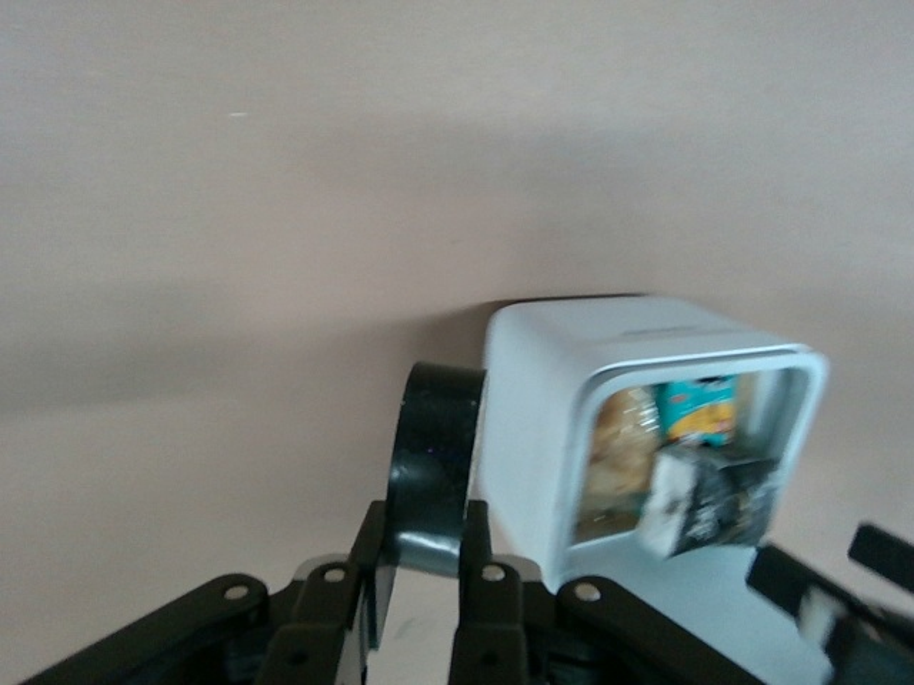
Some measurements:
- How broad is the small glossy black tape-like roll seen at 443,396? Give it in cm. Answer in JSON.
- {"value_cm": 1.9}
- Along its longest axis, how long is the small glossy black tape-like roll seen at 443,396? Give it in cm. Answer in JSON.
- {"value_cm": 5.0}
